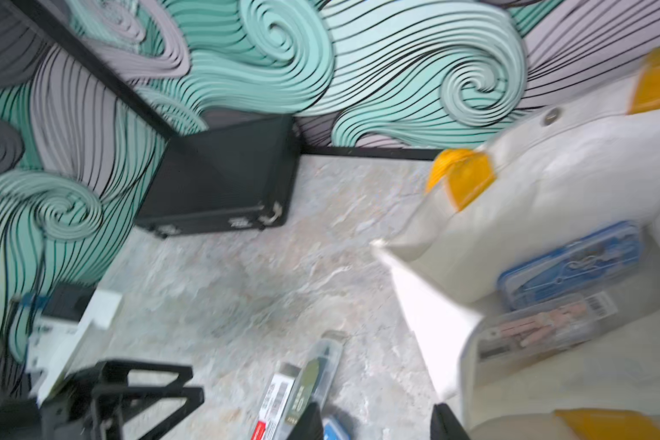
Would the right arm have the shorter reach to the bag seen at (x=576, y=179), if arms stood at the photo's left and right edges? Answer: Yes
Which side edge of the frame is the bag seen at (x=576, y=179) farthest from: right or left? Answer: Left
